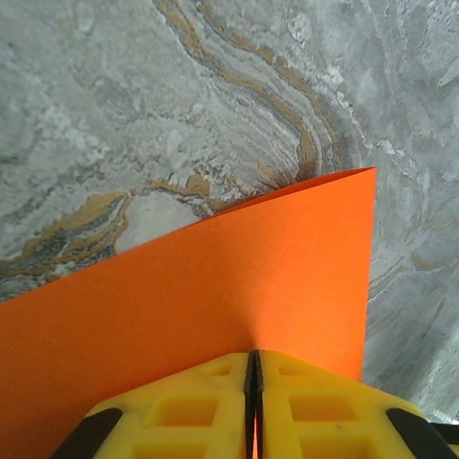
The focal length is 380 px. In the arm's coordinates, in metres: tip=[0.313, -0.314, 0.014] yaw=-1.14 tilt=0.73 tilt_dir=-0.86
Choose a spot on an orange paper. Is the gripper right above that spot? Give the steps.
Orange paper: at (269, 274)
Going straight down, the gripper lands at: (248, 367)
Error right in the picture ≈ 0.004 m
Error up in the picture ≈ 0.025 m
Picture right, in the arm's axes = (cos(yaw), sin(yaw)) = (cos(-1.14), sin(-1.14)) = (0.418, -0.909)
Picture up, in the arm's axes = (-sin(yaw), cos(yaw)) = (0.909, 0.418)
Move = error right × picture right + error up × picture up = 0.004 × (0.418, -0.909) + 0.025 × (0.909, 0.418) = (0.024, 0.007) m
New position = tip + move = (0.313, -0.314) + (0.024, 0.007) = (0.337, -0.307) m
Distance to move = √(0.024² + 0.007²) = 0.025 m
Lined up (within 0.02 m)? 0.025 ≥ 0.02, so no
